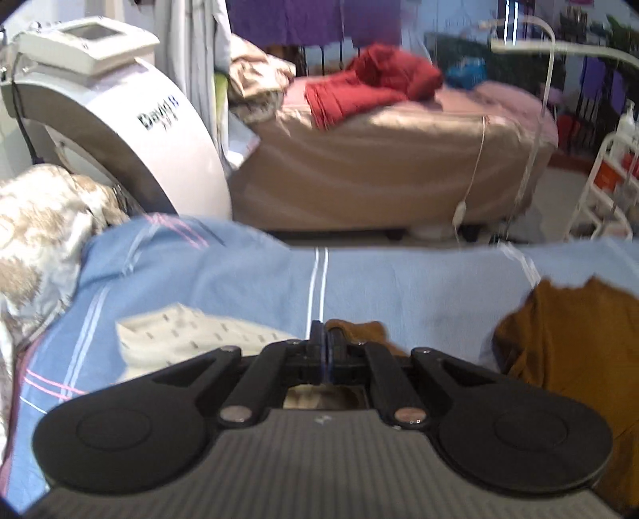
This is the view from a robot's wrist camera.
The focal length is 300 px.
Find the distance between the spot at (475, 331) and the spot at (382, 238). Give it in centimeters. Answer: 93.4 cm
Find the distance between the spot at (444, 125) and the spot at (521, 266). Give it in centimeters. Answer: 69.2 cm
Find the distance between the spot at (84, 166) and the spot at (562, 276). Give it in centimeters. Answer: 85.0 cm
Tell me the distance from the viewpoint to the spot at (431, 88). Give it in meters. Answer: Estimated at 0.866 m.
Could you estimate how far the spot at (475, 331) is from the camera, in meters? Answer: 0.315 m or so.
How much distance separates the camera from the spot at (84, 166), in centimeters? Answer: The spot at (84, 166) sits about 39.0 cm away.
